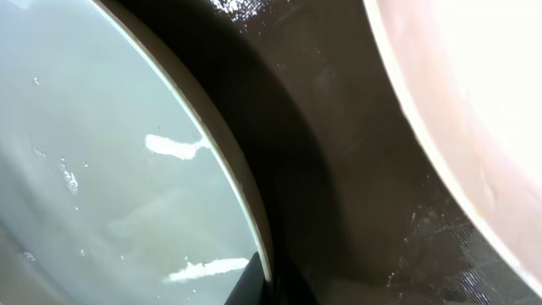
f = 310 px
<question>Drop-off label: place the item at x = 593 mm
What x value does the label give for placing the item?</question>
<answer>The label gives an x value of 593 mm.</answer>
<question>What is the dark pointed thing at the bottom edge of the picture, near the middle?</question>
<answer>The tip of the gripper</answer>
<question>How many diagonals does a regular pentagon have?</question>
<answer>A regular pentagon has five diagonals.</answer>
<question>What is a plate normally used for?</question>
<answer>Serving or holding food</answer>
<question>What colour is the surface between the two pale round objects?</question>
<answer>The surface is dark brown.</answer>
<question>Estimate the distance that separates the wet plate at [113, 172] and the point at [335, 105]. [meters] Roughly is fine. Number only.</question>
<answer>0.08</answer>
